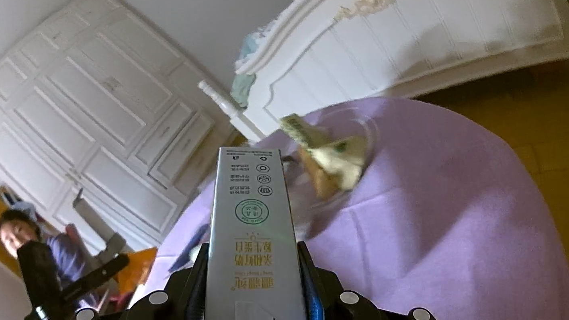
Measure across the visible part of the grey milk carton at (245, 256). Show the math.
Actual size ≈ 4.0 cm
Opposite edges: (208, 257), (298, 255)
Apparent size = √((298 − 208)² + (257 − 255)²) = 90 px
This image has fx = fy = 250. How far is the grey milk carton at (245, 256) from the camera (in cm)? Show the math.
Distance from the camera = focal length × actual size ÷ apparent size = 250 × 4.0 ÷ 90 = 11.1 cm
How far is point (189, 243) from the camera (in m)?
0.41
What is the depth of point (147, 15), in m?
2.23
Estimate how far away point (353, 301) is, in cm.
7.7
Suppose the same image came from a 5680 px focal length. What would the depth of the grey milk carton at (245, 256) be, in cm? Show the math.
Distance from the camera = focal length × actual size ÷ apparent size = 5680 × 4.0 ÷ 90 = 252.4 cm
